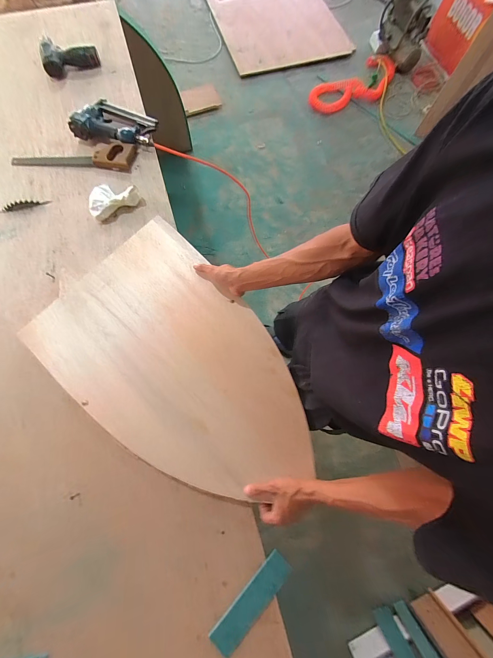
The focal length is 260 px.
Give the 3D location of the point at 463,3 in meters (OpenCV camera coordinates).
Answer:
(1.380, -2.074, 1.632)

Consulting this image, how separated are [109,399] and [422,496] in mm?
619

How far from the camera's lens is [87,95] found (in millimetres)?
913

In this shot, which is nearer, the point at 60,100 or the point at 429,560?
the point at 429,560

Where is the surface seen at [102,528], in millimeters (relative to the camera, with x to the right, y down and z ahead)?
(-308, 425, 547)

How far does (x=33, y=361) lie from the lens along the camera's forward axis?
2.166 ft

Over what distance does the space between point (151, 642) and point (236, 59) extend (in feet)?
10.30

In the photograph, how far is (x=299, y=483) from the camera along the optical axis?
1.691ft

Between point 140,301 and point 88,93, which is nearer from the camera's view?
point 140,301

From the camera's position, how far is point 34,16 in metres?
0.96

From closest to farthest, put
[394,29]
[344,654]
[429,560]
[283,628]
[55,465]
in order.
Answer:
[429,560], [283,628], [55,465], [344,654], [394,29]

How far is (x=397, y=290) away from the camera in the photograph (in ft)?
0.93

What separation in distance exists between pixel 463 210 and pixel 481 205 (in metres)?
0.01

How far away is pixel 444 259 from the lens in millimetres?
228

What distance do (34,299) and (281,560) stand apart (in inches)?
34.44

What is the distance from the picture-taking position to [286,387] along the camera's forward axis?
23.84 inches

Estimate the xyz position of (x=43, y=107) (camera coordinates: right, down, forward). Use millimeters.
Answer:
(-693, -756, 877)

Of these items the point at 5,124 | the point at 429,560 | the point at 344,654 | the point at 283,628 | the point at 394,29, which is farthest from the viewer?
the point at 394,29

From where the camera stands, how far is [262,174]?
1797 mm

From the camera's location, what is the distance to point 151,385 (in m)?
0.60

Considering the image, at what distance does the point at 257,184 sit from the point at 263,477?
1.80m

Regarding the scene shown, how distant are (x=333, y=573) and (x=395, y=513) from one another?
1.30m
